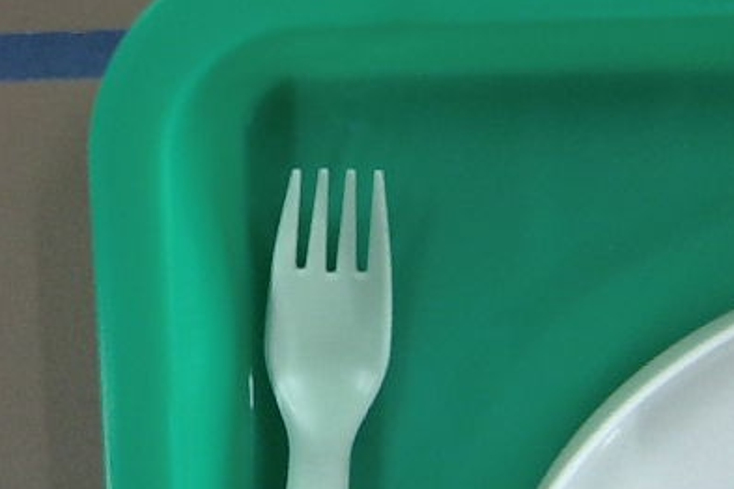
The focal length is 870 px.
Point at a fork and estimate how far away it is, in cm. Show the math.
Location: (324, 372)
Edge pixels: (269, 381), (381, 381)
Apparent span = 381 - 269 = 112 px
Physical span: about 2.4 cm
Distance = focal length * physical span / apparent span = 870 * 2.4 / 112 = 18.6 cm
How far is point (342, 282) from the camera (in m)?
0.187
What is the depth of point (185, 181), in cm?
17.1
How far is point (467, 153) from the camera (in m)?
0.190
